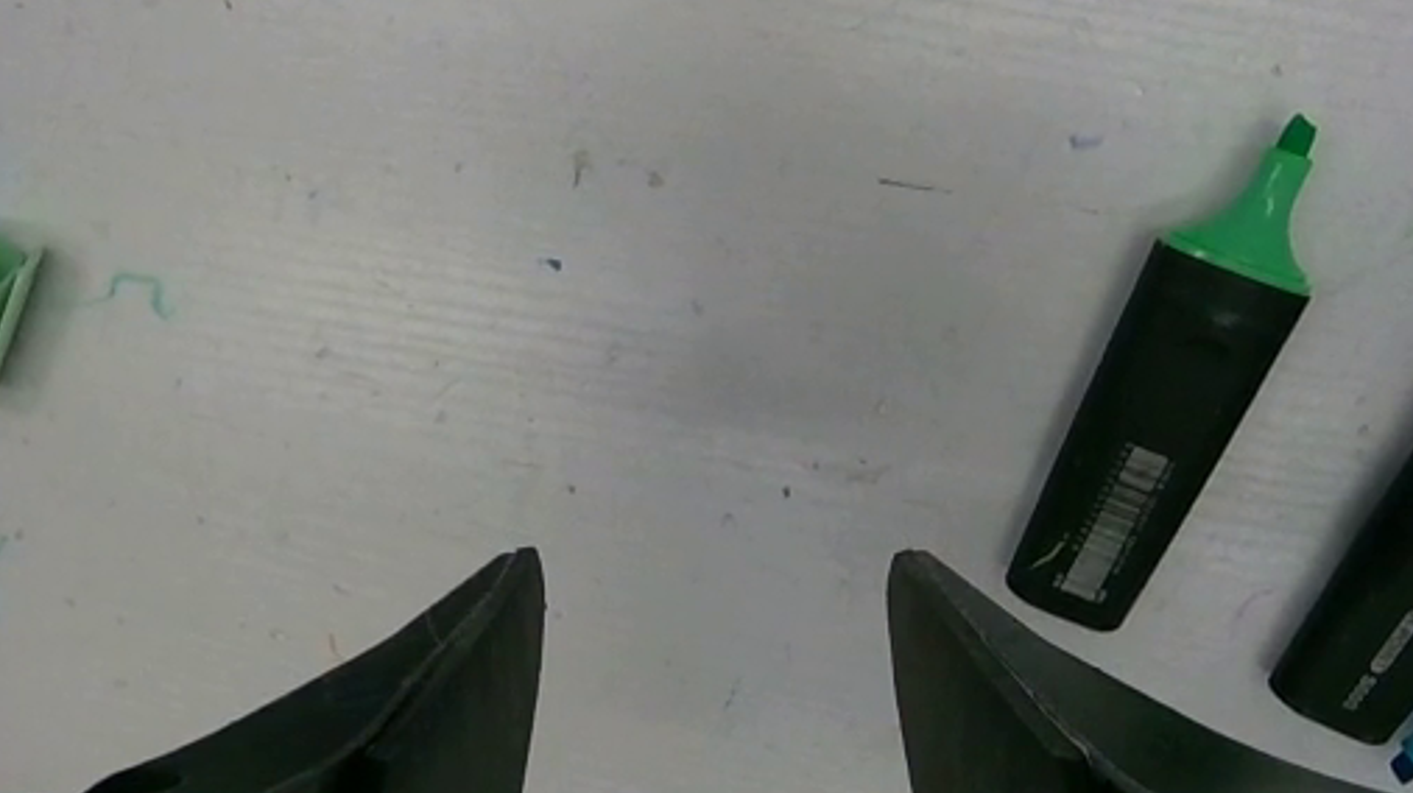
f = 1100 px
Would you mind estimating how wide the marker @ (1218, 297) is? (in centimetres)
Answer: approximately 2.6 centimetres
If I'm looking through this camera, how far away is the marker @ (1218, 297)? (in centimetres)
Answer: approximately 18.5 centimetres
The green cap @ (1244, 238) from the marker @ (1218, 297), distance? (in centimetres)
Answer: approximately 1.1 centimetres
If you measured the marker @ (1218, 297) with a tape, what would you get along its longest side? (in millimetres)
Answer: approximately 97 millimetres
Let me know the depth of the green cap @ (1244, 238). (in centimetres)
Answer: approximately 18.4 centimetres
